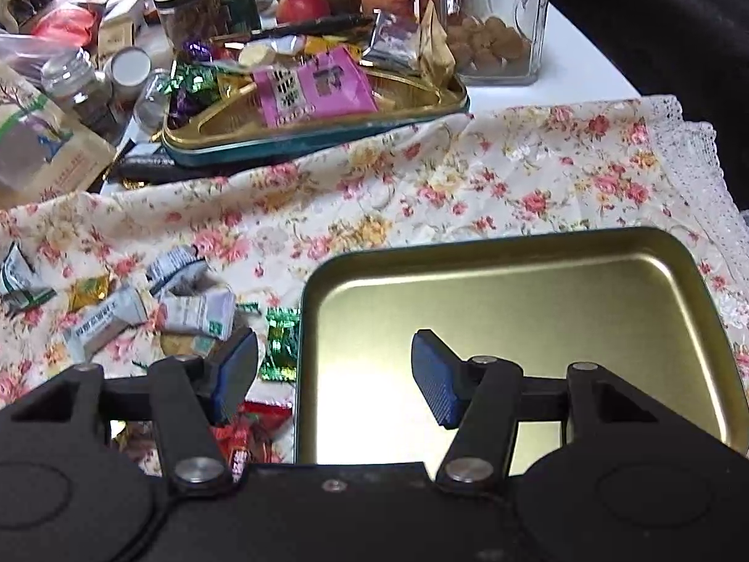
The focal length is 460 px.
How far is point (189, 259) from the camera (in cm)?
34.7
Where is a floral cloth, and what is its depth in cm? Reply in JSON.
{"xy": [601, 165], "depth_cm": 39.5}
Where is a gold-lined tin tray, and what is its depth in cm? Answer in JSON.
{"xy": [622, 301], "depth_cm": 30.3}
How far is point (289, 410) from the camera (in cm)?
27.3
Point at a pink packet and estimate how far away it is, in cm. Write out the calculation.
Position in the image: (331, 84)
Opposite edges: (261, 102), (366, 76)
Apparent size = sqrt((366 - 261)^2 + (102 - 76)^2) = 108 px
True size ≈ 10.3 cm
Depth = focal length * true size / apparent size = 460 * 10.3 / 108 = 43.9 cm
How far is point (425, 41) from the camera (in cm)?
45.1
